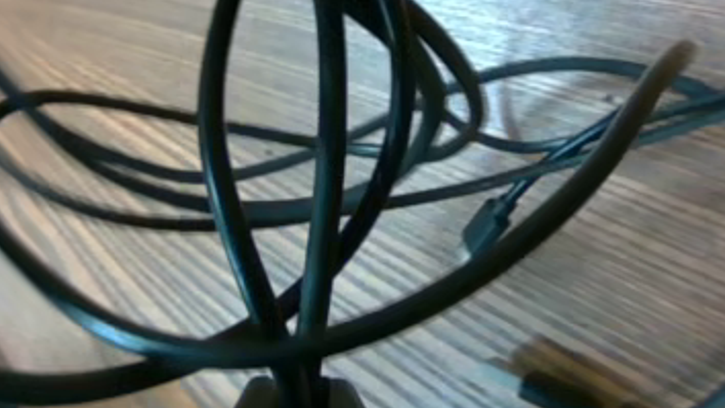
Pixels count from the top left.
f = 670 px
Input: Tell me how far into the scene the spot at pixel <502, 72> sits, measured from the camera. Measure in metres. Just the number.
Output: 0.211
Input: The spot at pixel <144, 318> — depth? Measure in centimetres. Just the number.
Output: 33.4
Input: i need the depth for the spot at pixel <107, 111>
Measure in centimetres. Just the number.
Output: 36.5
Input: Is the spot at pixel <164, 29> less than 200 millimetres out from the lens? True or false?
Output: false
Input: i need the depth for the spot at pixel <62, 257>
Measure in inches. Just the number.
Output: 15.5
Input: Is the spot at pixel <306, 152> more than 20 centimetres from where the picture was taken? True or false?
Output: true
